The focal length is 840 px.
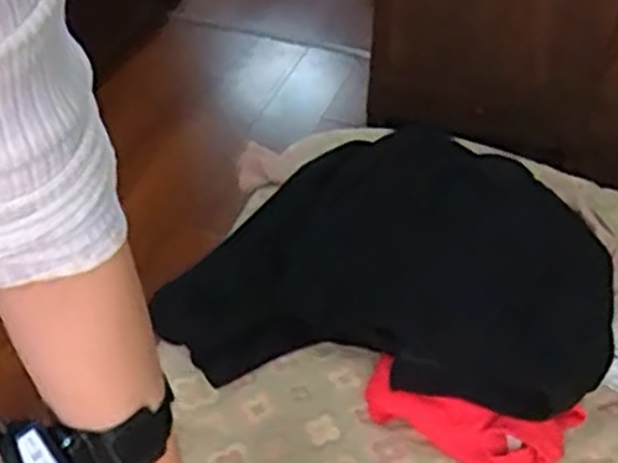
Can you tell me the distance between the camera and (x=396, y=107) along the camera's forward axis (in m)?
1.62

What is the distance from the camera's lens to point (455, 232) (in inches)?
42.07

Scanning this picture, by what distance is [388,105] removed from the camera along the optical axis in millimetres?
1658

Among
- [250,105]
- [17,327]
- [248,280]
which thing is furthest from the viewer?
[250,105]

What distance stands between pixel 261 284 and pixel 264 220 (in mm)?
105

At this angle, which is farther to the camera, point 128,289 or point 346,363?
point 346,363

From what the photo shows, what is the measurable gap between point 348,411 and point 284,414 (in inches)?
2.79

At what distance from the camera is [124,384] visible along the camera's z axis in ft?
1.62

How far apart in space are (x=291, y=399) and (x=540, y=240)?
355 mm

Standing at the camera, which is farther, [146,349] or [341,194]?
[341,194]

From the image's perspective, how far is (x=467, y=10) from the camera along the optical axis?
182.2 centimetres

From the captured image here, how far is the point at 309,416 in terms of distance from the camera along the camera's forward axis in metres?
0.92

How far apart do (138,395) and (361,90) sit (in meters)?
1.71

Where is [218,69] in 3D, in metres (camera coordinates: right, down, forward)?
(-0.248, -0.444, 2.320)

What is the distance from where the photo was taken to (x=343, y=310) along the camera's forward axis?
1.00 m

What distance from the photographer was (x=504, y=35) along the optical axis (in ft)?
5.84

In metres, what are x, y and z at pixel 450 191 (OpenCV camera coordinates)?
(0.190, -0.054, 1.135)

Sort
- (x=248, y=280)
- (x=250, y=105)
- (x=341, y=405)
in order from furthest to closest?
(x=250, y=105) → (x=248, y=280) → (x=341, y=405)

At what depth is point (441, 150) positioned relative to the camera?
119.5cm

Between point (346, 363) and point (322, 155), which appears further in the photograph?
point (322, 155)

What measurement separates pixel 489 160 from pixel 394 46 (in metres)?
0.54

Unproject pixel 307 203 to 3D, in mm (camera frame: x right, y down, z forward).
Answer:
(-2, -38, 1135)

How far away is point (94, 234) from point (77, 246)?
0.44 inches
